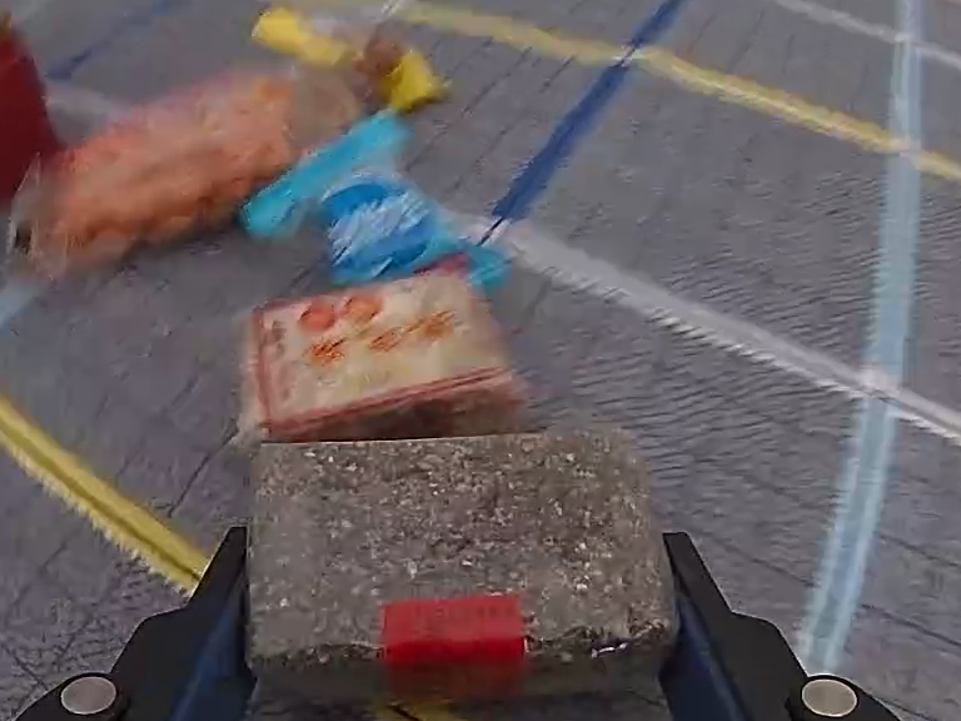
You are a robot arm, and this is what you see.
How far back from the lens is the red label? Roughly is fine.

9 cm

